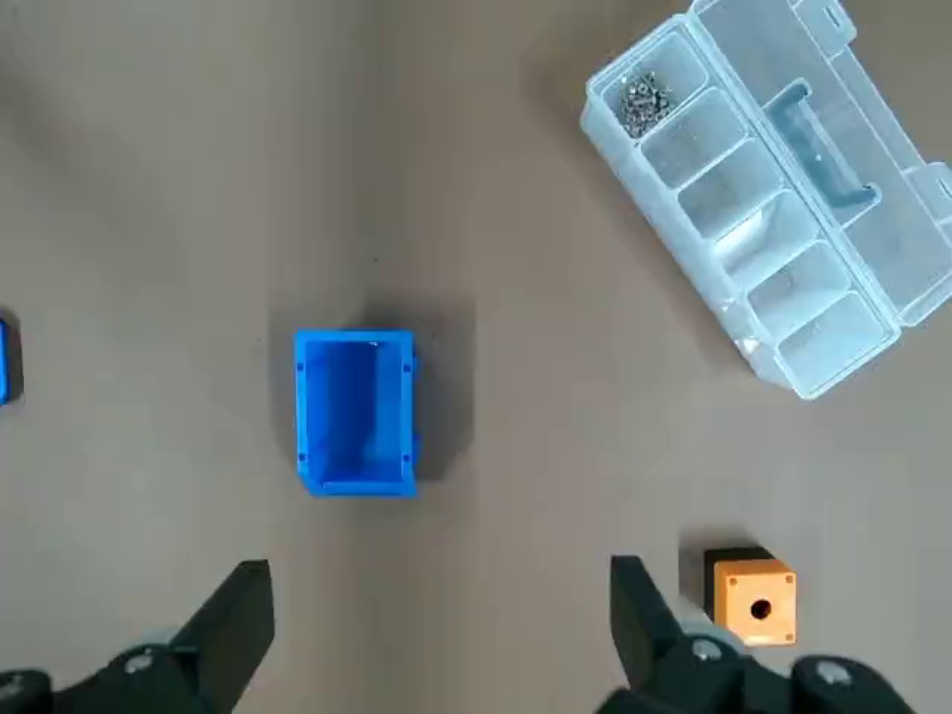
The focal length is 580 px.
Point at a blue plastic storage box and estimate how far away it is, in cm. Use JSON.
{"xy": [353, 414], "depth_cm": 63.5}
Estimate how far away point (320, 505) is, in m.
0.650
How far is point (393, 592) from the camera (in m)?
0.658
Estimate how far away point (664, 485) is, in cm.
64.1
